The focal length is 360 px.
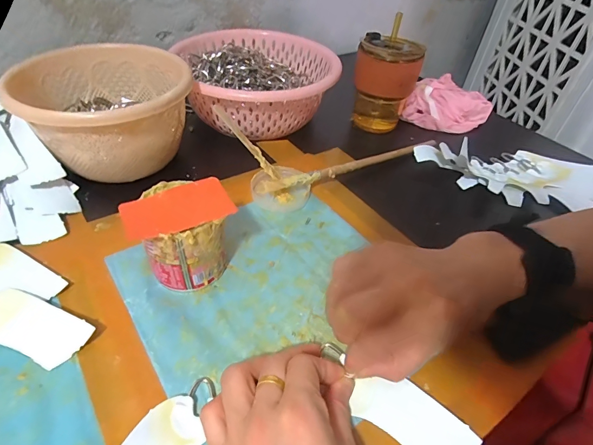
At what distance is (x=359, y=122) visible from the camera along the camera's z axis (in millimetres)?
535

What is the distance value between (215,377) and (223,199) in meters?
0.133

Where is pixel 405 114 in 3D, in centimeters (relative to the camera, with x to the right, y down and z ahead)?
(16.1, -15.9, 53.3)

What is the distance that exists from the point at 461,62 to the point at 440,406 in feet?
3.028

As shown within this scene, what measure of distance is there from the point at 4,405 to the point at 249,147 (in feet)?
0.986

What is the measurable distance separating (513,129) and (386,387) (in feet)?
1.519

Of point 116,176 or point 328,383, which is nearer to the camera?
point 328,383

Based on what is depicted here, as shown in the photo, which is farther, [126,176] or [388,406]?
[126,176]

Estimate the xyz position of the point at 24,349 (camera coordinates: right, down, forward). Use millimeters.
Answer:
(-197, 92, 260)

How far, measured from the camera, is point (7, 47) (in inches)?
17.31

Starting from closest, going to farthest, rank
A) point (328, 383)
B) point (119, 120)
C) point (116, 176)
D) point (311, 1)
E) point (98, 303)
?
point (328, 383), point (98, 303), point (119, 120), point (116, 176), point (311, 1)

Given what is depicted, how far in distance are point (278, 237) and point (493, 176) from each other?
0.275 m

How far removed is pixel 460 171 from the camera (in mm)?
450

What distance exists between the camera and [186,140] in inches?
19.18

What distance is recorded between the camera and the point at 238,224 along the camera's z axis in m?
0.374

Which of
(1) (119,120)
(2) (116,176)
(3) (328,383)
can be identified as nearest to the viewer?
(3) (328,383)

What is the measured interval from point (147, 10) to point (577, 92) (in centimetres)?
70.5

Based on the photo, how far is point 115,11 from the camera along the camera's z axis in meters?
0.476

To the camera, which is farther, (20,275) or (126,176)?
(126,176)

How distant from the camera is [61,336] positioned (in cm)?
26.6

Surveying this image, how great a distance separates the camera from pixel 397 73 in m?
0.451

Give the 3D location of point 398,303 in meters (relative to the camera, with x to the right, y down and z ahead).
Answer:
(0.062, 0.049, 0.218)

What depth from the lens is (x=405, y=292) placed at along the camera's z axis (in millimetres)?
220
